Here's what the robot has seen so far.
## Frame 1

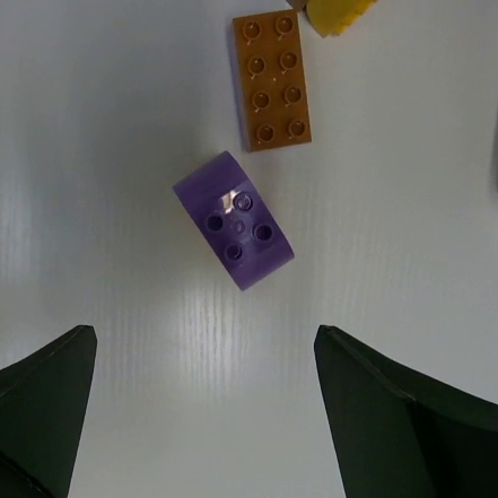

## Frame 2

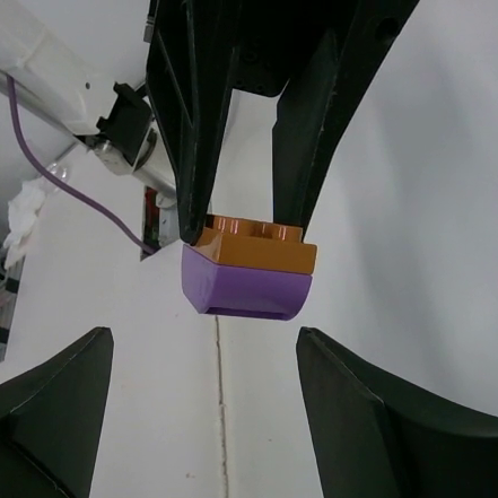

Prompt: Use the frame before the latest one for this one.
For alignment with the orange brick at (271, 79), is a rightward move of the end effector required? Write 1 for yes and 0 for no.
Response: 1

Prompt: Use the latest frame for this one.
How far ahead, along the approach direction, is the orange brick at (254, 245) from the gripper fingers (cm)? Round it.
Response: 1 cm more.

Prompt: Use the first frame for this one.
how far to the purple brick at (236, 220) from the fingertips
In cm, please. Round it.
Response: Distance is 7 cm.

